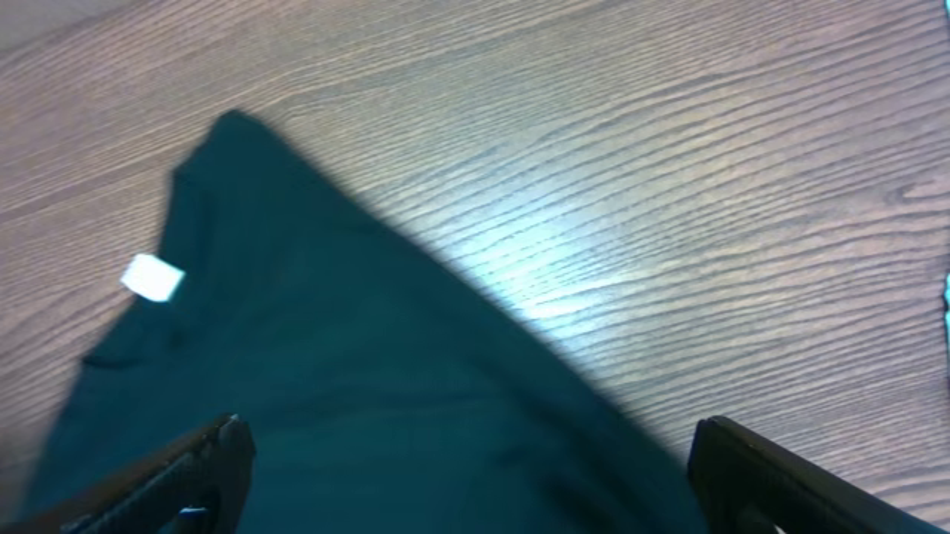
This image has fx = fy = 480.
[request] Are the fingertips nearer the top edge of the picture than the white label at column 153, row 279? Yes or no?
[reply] no
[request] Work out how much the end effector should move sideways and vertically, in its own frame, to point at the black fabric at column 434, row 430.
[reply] left 2.6 centimeters; down 17.1 centimeters
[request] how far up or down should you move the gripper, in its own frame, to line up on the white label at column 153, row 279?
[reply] down 10.1 centimeters
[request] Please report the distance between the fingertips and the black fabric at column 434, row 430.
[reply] 25.2 centimeters
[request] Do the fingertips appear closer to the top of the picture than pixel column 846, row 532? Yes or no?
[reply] yes
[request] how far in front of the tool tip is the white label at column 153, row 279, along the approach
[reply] 27.5 centimeters
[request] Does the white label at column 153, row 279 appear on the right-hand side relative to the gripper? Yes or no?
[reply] no
